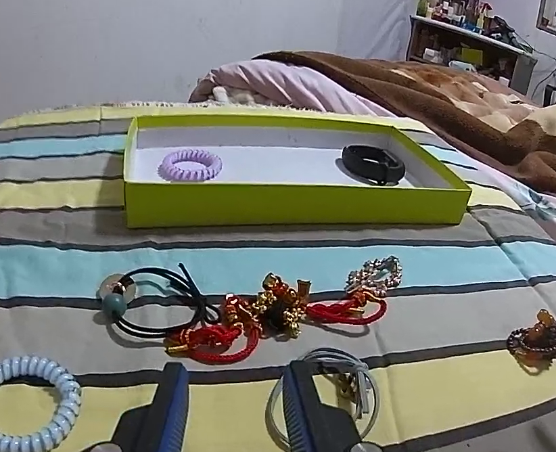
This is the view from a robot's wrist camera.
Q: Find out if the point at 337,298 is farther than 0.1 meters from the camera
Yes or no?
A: yes
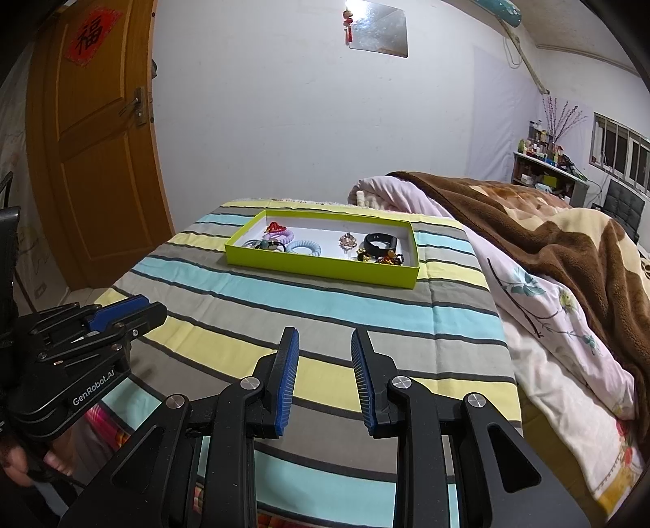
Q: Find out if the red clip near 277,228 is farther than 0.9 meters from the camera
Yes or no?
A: no
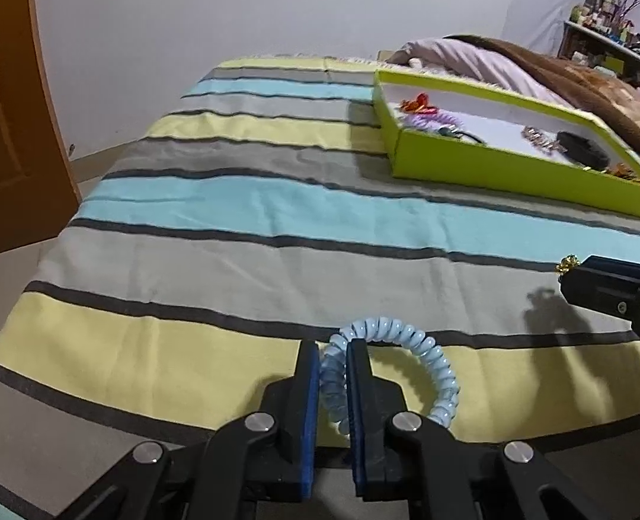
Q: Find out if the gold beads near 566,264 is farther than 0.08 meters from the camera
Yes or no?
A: yes
